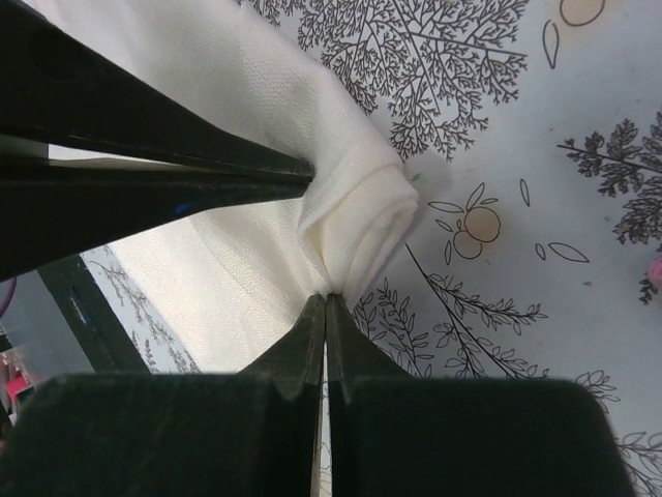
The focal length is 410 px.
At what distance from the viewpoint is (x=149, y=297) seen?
215mm

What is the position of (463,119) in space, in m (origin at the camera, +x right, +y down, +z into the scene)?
(0.035, -0.035, 0.105)

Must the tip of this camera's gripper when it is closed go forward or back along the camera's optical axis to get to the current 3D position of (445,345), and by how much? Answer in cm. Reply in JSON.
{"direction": "back", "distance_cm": 1.9}

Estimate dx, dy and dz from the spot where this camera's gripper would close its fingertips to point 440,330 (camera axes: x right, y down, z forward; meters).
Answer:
(0.036, 0.006, -0.019)

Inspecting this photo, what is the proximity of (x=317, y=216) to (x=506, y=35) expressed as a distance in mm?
68

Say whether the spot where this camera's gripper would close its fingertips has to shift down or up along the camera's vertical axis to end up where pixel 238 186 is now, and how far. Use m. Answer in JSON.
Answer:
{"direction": "up", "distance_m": 0.037}

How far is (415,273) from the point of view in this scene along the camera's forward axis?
0.129 meters

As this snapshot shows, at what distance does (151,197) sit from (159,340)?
8.32 inches

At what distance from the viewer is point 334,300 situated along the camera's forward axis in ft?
0.443

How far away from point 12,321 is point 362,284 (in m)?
0.691

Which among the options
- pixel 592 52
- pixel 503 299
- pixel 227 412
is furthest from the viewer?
pixel 503 299

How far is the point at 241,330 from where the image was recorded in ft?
0.594

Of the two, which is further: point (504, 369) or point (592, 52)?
point (504, 369)

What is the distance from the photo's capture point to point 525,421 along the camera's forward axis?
32mm

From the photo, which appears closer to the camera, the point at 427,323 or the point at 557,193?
the point at 557,193

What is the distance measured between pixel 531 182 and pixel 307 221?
0.208 ft

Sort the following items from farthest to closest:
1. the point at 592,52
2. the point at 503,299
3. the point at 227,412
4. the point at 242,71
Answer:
the point at 242,71
the point at 503,299
the point at 592,52
the point at 227,412

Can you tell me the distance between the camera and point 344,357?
8.8 centimetres

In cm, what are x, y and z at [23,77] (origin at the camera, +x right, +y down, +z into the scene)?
(-4.9, -2.8, 6.4)

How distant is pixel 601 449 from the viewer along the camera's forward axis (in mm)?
31

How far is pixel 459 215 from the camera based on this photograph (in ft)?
0.374

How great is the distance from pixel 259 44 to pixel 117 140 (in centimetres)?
7.0

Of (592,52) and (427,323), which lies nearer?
(592,52)

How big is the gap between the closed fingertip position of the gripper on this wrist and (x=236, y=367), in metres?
0.070

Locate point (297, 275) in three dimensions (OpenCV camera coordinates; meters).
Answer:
(-0.012, 0.008, 0.147)

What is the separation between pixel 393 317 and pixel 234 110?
0.092m

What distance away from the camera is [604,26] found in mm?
82
